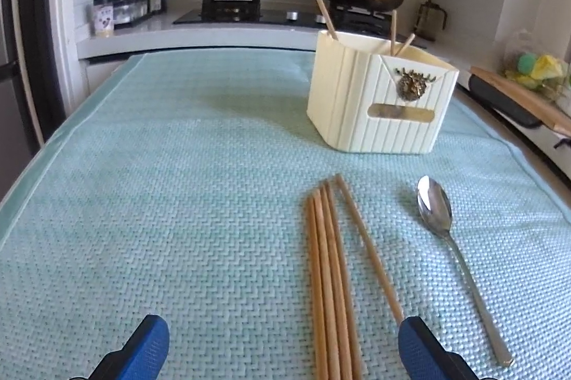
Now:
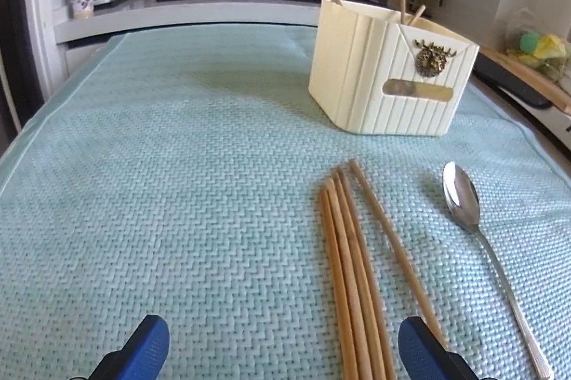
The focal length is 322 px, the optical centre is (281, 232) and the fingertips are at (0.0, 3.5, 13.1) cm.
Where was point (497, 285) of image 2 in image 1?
[462, 282]
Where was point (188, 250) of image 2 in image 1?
[194, 242]
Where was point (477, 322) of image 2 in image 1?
[438, 310]
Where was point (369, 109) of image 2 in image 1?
[356, 130]
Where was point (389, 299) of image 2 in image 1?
[359, 286]
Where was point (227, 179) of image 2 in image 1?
[230, 188]
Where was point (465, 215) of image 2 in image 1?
[436, 221]
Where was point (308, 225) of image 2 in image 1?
[295, 226]
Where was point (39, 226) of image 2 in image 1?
[69, 220]
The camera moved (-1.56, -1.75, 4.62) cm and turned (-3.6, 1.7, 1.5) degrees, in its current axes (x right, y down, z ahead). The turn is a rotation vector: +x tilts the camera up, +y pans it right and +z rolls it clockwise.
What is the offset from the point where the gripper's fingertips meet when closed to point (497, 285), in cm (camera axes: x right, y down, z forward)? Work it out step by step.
In image 1: (462, 282)
Lens distortion: too large to triangulate
Estimated depth ≈ 20.3 cm
Right of the camera ≈ 16.5 cm
Down from the camera ≈ 4.0 cm
Offset = (right, down, depth) - fingertips = (16.5, 4.0, 20.3) - (0.0, 3.5, 13.1) = (16.5, 0.5, 7.2) cm
Between the fingers? no
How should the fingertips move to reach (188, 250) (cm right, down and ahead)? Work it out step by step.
In image 1: (194, 242)
Lens distortion: small
Without the rotation = (194, 242) rotated by (3.6, -1.7, -1.5) degrees = (184, 224)
Disparity in y = 224 - 250 = -26 px
Pixels from centre = 224 - 232 = -8 px
Depth = (focal length · move down - pixels from centre · move ahead) / disparity = (322 · (-1.75) - (-8) · 4.62) / (-26) = (-563.5 - (-36.96)) / (-26) = -526.54 / (-26) = 20.3 cm
Right of the camera ≈ -6.1 cm
Down from the camera ≈ 1.1 cm
Offset = (right, down, depth) - fingertips = (-6.1, 1.1, 20.3) - (0.0, 3.5, 13.1) = (-6.1, -2.4, 7.2) cm
Between the fingers? no
